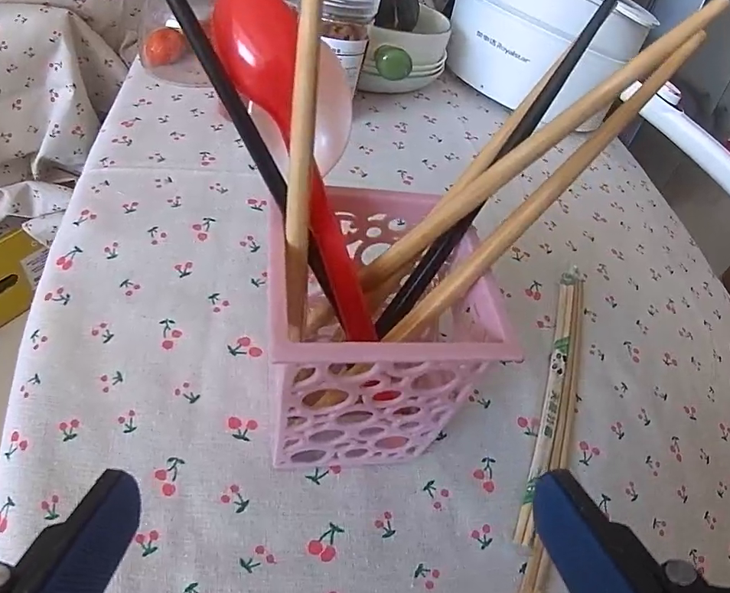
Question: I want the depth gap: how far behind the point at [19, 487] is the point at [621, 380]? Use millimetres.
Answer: Approx. 120 mm

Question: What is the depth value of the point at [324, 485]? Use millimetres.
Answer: Approx. 197 mm

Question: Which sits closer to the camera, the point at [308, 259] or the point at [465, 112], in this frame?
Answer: The point at [308, 259]

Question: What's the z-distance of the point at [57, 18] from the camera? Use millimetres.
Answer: Approx. 347 mm

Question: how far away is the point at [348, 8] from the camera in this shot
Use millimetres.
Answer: Approx. 303 mm

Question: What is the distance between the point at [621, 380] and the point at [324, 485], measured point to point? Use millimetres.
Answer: Approx. 208 mm

